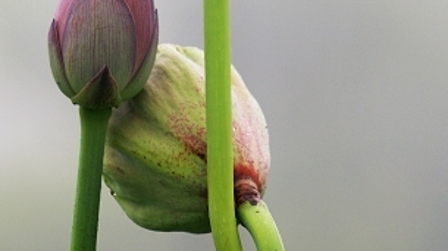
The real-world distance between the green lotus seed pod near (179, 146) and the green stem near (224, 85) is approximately 3.3 centimetres.
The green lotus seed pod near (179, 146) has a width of 6.6 centimetres.
